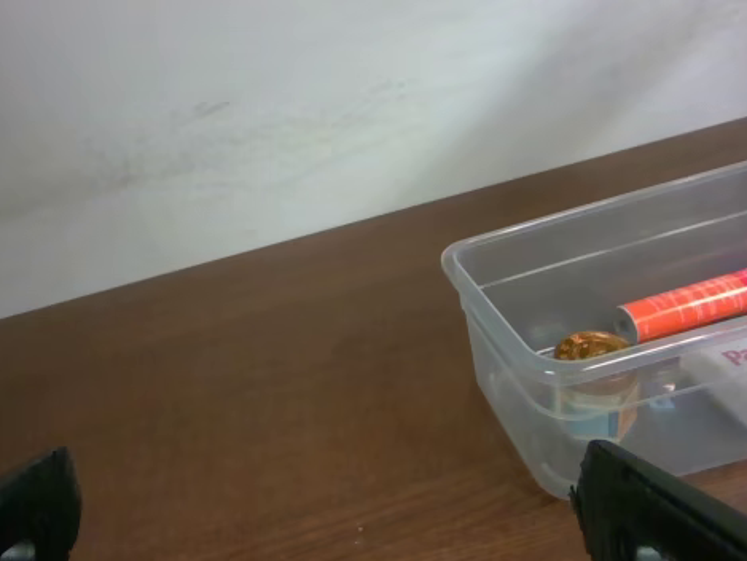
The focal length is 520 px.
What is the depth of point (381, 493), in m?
0.29
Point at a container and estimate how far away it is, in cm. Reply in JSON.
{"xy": [545, 276], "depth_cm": 33.1}
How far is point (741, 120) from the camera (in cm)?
63.1
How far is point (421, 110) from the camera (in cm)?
57.8
